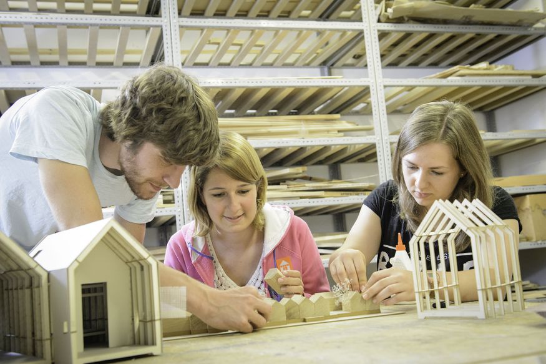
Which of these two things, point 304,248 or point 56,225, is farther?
point 304,248

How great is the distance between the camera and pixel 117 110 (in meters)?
1.43

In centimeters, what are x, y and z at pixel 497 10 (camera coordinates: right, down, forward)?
(147, -112, 350)

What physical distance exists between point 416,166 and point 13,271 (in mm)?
1208

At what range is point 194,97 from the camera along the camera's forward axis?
4.76 feet

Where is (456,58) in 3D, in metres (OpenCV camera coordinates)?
(1.45, -0.98, 4.21)

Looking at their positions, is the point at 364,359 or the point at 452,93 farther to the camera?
the point at 452,93

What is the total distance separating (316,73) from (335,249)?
4.84 feet

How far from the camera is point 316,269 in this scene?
6.28ft

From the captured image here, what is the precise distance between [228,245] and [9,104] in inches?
78.6

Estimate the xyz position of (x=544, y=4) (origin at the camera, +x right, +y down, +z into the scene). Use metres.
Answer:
(1.91, -1.25, 3.75)

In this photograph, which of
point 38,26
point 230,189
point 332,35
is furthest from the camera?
point 332,35

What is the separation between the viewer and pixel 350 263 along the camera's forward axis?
1.55m

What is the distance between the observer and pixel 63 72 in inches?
135

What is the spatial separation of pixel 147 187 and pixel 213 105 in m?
0.30

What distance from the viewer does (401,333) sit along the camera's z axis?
903 millimetres

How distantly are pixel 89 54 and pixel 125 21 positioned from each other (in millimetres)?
453

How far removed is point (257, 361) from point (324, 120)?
2730mm

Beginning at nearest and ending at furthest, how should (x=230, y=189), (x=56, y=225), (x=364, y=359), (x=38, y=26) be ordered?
1. (x=364, y=359)
2. (x=56, y=225)
3. (x=230, y=189)
4. (x=38, y=26)

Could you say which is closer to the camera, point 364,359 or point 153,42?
point 364,359

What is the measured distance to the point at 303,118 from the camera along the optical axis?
3318 millimetres

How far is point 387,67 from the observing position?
4223 mm

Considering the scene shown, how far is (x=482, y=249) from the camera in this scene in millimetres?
1070
